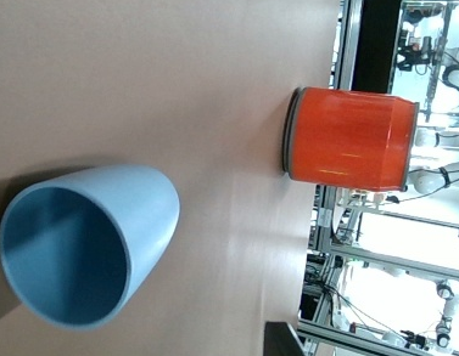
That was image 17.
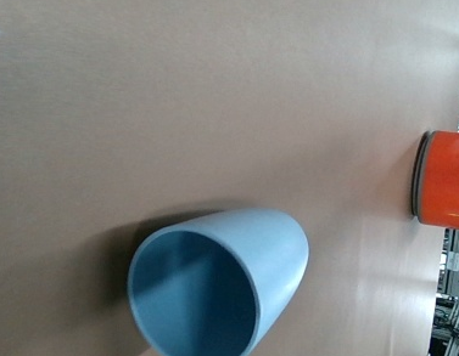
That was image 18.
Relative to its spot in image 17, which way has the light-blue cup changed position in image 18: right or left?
right
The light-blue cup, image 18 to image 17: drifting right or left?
left
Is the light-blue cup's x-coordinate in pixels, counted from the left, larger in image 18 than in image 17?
yes
